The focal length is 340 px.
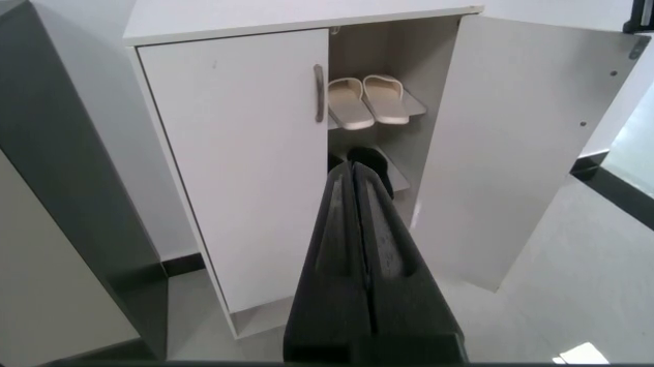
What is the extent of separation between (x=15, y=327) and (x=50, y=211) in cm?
27.4

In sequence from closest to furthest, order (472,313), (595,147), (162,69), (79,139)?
(162,69), (79,139), (472,313), (595,147)

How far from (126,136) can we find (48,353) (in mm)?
430

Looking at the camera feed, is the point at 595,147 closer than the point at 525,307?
No

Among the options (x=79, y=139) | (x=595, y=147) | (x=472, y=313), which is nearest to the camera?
(x=79, y=139)

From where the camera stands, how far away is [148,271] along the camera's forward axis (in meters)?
0.78

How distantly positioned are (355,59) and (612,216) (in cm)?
105.6

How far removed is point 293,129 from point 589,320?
94.9 cm

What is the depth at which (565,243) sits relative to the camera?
103.7cm

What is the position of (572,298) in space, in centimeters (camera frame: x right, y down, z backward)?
(67.6, 31.7, -92.5)

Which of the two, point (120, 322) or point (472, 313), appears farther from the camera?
point (472, 313)

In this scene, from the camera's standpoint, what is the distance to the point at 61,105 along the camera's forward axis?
525mm

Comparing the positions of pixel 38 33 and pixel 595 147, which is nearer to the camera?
pixel 38 33

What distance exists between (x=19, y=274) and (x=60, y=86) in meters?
0.29

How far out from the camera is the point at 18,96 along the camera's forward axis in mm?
421

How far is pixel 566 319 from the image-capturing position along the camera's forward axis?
883 millimetres

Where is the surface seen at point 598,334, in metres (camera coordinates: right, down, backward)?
(0.698, 0.389, -0.863)

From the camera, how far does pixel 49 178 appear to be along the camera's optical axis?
17.83 inches

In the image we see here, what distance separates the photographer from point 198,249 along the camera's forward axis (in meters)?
0.92

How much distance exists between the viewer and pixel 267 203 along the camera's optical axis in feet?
1.83

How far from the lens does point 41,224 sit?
0.46 metres

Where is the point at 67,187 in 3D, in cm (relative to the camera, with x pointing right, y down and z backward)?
(-38.1, 0.6, -49.3)

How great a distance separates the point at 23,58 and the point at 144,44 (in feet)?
0.72
